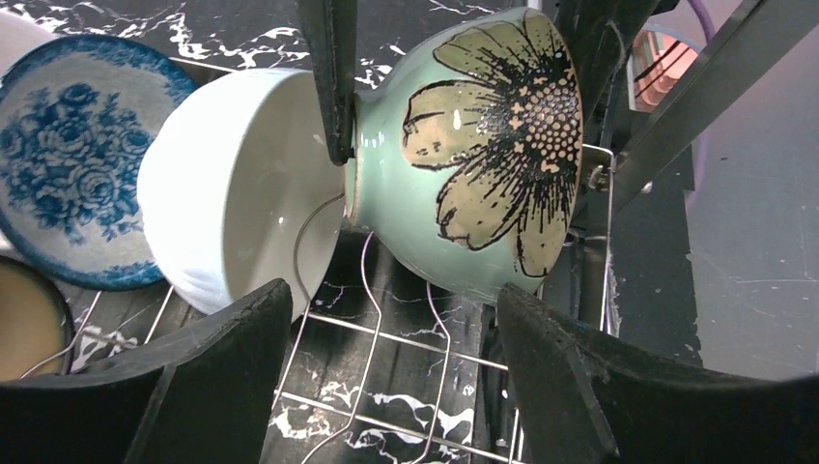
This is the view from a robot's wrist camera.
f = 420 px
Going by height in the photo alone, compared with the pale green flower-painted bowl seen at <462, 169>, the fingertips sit lower.
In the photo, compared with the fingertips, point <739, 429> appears lower.
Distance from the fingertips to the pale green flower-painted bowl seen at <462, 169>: 5 cm.
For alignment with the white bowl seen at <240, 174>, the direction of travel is left.
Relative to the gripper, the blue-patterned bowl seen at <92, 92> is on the left.
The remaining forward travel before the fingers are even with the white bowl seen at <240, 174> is 3 cm.
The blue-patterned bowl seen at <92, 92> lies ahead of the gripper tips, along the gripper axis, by 11 cm.
